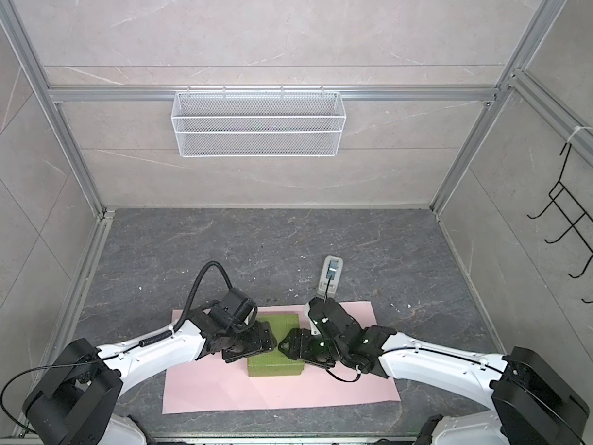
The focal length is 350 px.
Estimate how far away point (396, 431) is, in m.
0.791
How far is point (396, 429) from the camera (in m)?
0.795
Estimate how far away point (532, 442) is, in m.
0.434
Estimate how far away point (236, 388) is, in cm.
85.4
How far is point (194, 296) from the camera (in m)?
0.653
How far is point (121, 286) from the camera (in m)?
1.032
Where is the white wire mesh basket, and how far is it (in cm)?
(208, 128), 95.5 cm
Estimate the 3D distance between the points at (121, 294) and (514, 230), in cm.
109.2
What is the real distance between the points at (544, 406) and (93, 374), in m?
0.565
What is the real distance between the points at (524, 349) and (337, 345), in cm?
28.6
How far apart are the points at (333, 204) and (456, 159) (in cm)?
40.0
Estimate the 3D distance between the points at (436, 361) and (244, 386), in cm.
47.0
